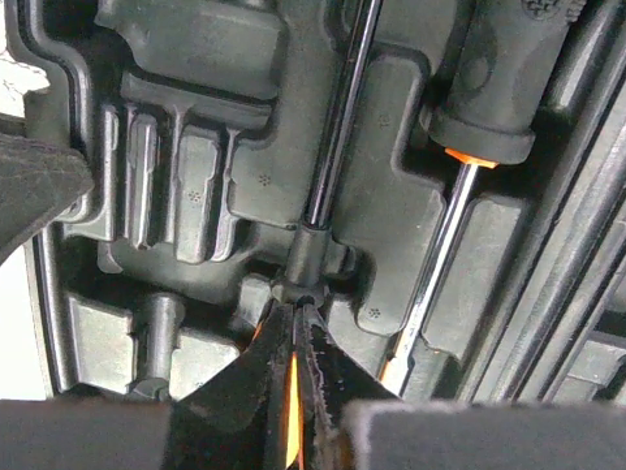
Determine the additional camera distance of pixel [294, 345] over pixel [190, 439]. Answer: 7.7 cm farther.
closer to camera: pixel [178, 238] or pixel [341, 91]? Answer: Looks like pixel [341, 91].
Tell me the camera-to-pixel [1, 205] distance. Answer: Maybe 11.9 cm.
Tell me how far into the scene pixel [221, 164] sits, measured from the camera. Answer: Somewhere near 13.9 cm.
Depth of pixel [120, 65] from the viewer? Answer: 13.6 cm.
